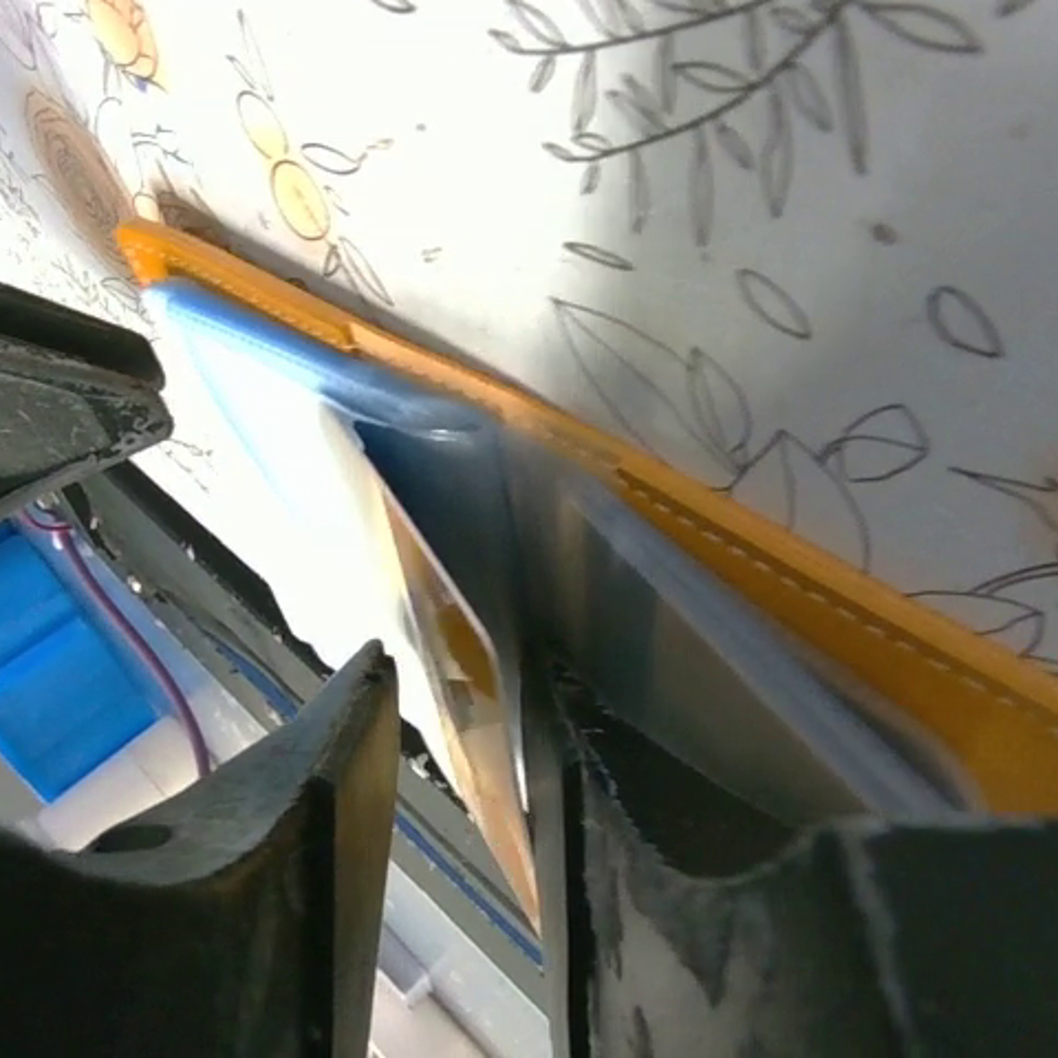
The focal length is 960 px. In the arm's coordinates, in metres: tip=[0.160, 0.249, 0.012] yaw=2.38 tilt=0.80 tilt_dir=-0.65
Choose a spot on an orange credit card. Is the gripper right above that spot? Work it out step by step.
Orange credit card: at (474, 644)
Going straight down, the gripper lands at: (460, 657)
Offset right in the picture: about 0.004 m
Offset up in the picture: about 0.011 m
Picture right, in the arm's axes = (cos(yaw), sin(yaw)) = (cos(2.38), sin(2.38)) = (-0.724, 0.690)
Picture up, in the arm's axes = (-sin(yaw), cos(yaw)) = (-0.690, -0.724)
Move = offset right * picture right + offset up * picture up = 0.004 * (-0.724, 0.690) + 0.011 * (-0.690, -0.724) = (-0.010, -0.005) m
New position = tip + move = (0.160, 0.249) + (-0.010, -0.005) = (0.150, 0.244) m
Length of the move = sqrt((-0.010)^2 + (-0.005)^2) = 0.011 m
Lined up (within 0.02 m)? 0.011 < 0.02, so yes
